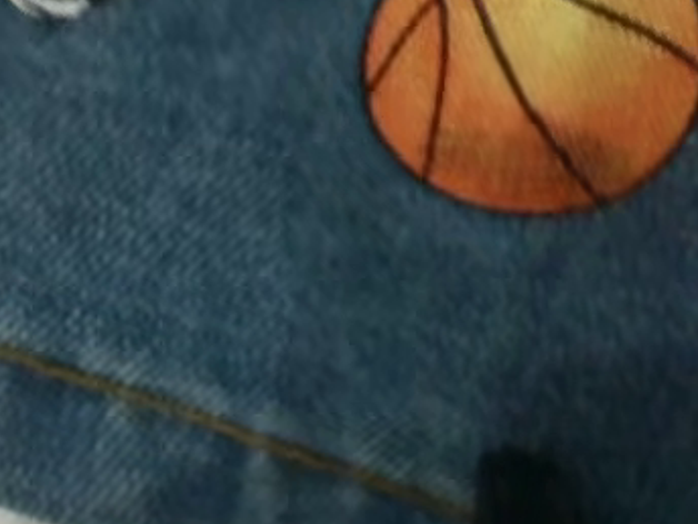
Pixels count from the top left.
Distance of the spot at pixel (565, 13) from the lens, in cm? ~10.6cm
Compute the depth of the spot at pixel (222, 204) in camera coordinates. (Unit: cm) ~11.5cm
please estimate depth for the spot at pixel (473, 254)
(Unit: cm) ~11.5cm
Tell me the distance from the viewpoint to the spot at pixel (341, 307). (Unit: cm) ~11.7cm
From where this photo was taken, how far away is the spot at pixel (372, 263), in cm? ~11.6cm
